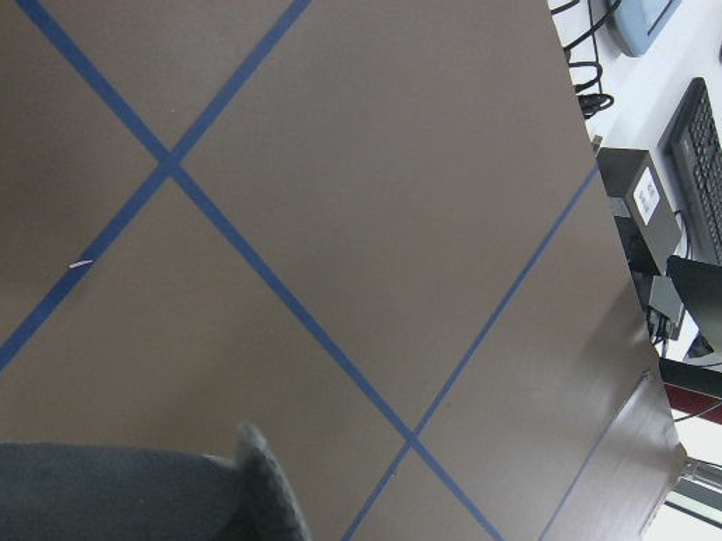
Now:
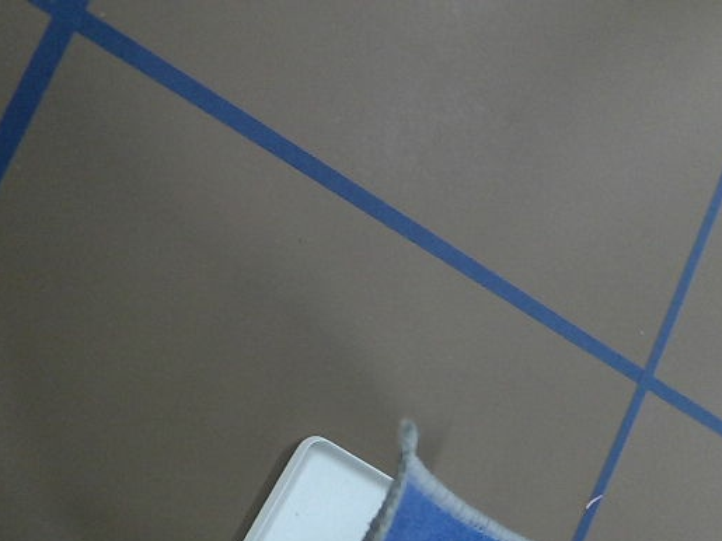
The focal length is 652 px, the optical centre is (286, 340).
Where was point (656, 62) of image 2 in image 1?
out of view
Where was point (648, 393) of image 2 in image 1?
[168, 178]
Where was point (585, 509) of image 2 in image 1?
[68, 268]
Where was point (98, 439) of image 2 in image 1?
out of view
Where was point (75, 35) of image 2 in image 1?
out of view
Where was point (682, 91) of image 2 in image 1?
out of view
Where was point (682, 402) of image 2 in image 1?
[207, 208]
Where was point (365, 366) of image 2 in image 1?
out of view
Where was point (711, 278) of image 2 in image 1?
[263, 96]
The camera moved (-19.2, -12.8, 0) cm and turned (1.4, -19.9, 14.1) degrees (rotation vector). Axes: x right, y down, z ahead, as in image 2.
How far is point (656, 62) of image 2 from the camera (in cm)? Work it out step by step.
In image 1: out of view, so can't triangulate
Estimated depth ≈ 40.5 cm
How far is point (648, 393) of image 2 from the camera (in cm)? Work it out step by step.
In image 1: (168, 178)
Lens distortion: small
With the camera's turn undone = (168, 178) rotated by (-1.4, 19.9, -14.1) degrees = (361, 202)
Disparity in x = 361 - 648 = -287 px
Pixels from centre = 361 - 286 = 75 px
Depth = (focal length * move right - pixels from centre * move ahead) / disparity = (652 * (-19.2) - 75 * 0) / (-287) = (-12518.4 - 0) / (-287) = -12518.4 / (-287) = 43.6 cm
